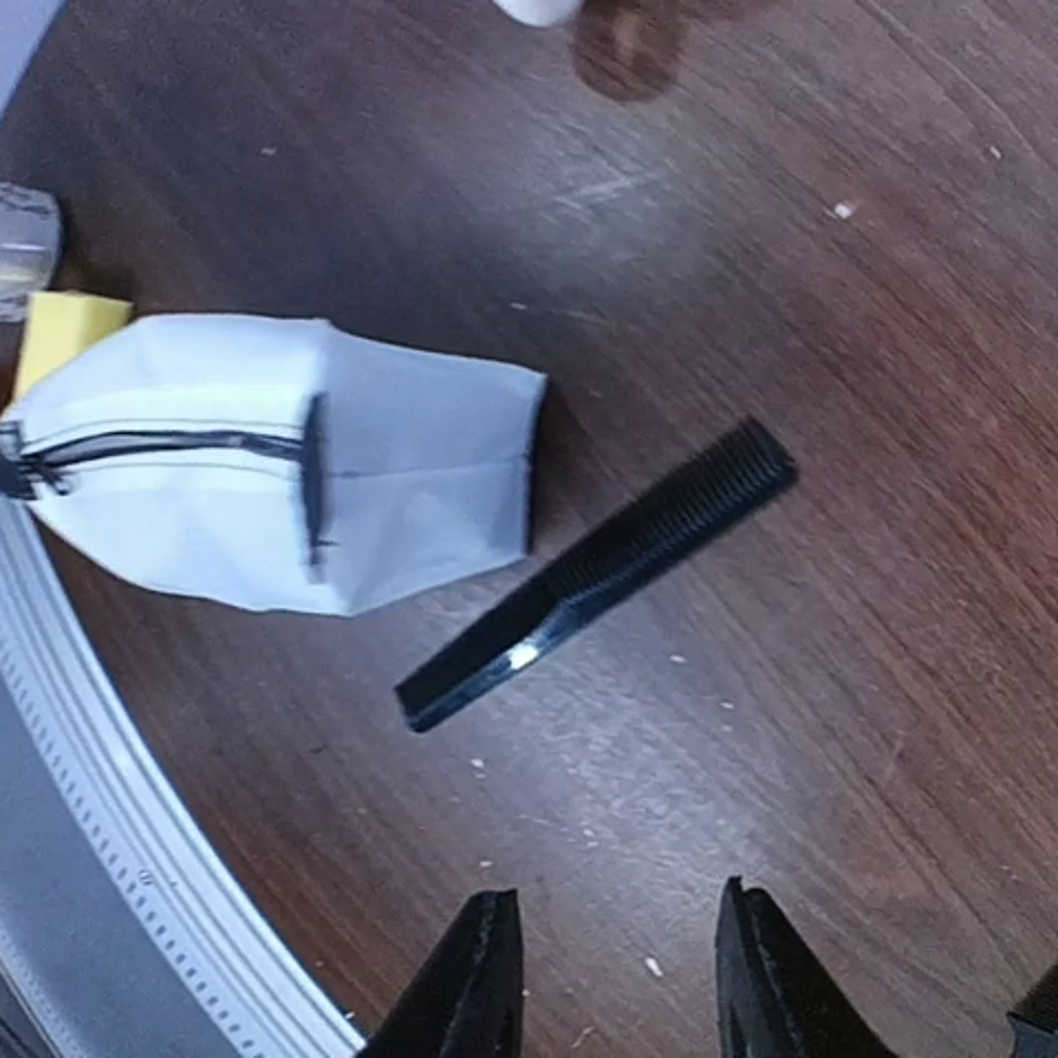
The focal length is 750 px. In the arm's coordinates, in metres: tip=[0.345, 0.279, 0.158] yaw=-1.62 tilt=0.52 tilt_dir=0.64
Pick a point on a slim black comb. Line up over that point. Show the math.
Slim black comb: pixel (743, 472)
Going straight down, the gripper lands at: (775, 686)
Offset right in the image ≈ -0.008 m
Offset up in the image ≈ 0.067 m
Image right, in the arm's axes = (cos(yaw), sin(yaw)) = (cos(-1.62), sin(-1.62)) = (-0.049, -0.999)
Image up, in the arm's axes = (-sin(yaw), cos(yaw)) = (0.999, -0.049)
Move = offset right × image right + offset up × image up = -0.008 × (-0.049, -0.999) + 0.067 × (0.999, -0.049) = (0.067, 0.005) m
Target = tip + move = (0.345, 0.279) + (0.067, 0.005) = (0.412, 0.284) m
Length of the move = √(0.067² + 0.005²) = 0.067 m
Lined up to begin with (within 0.02 m)? 0.067 ≥ 0.02, so no
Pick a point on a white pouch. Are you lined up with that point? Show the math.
White pouch: pixel (239, 461)
Going straight down, the gripper lands at: (775, 686)
Offset right in the image ≈ -0.122 m
Offset up in the image ≈ 0.072 m
Image right, in the arm's axes = (cos(yaw), sin(yaw)) = (cos(-1.62), sin(-1.62)) = (-0.049, -0.999)
Image up, in the arm's axes = (-sin(yaw), cos(yaw)) = (0.999, -0.049)
Move = offset right × image right + offset up × image up = -0.122 × (-0.049, -0.999) + 0.072 × (0.999, -0.049) = (0.078, 0.118) m
Target = tip + move = (0.345, 0.279) + (0.078, 0.118) = (0.423, 0.397) m
Length of the move = √(0.078² + 0.118²) = 0.141 m
Lined up (within 0.02 m)? 0.141 ≥ 0.02, so no
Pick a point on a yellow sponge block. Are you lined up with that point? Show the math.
Yellow sponge block: pixel (69, 325)
Going straight down, the gripper lands at: (775, 686)
Offset right in the image ≈ -0.335 m
Offset up in the image ≈ 0.161 m
Image right, in the arm's axes = (cos(yaw), sin(yaw)) = (cos(-1.62), sin(-1.62)) = (-0.049, -0.999)
Image up, in the arm's axes = (-sin(yaw), cos(yaw)) = (0.999, -0.049)
Move = offset right × image right + offset up × image up = -0.335 × (-0.049, -0.999) + 0.161 × (0.999, -0.049) = (0.177, 0.327) m
Target = tip + move = (0.345, 0.279) + (0.177, 0.327) = (0.522, 0.606) m
Length of the move = √(0.177² + 0.327²) = 0.372 m
Lined up (within 0.02 m)? 0.372 ≥ 0.02, so no
